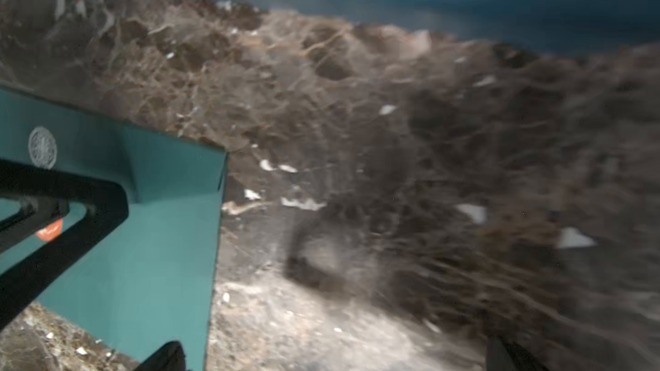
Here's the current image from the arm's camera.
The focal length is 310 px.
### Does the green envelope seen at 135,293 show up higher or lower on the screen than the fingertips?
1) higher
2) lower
1

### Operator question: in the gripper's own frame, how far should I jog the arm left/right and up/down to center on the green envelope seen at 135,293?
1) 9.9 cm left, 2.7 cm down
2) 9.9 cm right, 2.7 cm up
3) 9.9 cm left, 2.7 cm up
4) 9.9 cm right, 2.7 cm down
1

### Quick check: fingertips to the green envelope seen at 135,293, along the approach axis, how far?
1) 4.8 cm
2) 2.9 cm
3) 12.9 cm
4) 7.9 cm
1

